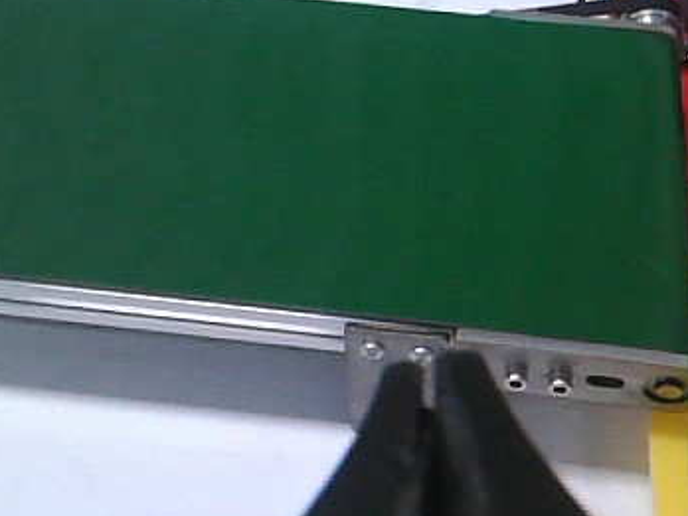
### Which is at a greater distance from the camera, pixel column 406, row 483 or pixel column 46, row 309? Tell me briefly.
Pixel column 46, row 309 is deeper.

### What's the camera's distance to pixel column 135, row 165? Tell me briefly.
It's roughly 343 mm from the lens.

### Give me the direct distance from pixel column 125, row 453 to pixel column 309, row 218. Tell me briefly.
About 108 mm apart.

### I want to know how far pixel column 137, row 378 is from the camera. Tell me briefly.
It's about 375 mm away.

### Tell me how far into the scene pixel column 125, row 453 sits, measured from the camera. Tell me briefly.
Around 358 mm.

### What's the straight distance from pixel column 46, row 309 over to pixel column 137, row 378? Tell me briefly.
It comes to 63 mm.

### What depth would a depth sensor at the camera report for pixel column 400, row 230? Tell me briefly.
Estimated at 322 mm.

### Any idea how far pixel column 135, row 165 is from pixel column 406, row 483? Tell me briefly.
Around 273 mm.

